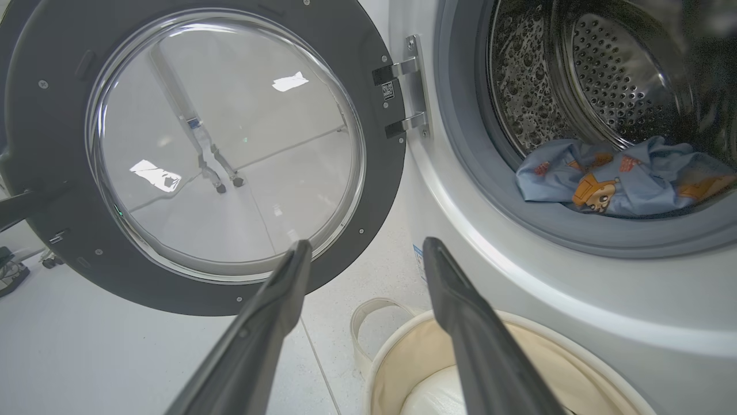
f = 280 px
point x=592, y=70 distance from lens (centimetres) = 48.9
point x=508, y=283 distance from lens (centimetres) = 38.2
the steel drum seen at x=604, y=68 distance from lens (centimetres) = 47.5
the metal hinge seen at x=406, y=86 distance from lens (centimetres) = 40.6
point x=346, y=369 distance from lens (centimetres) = 57.2
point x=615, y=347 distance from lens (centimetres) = 26.8
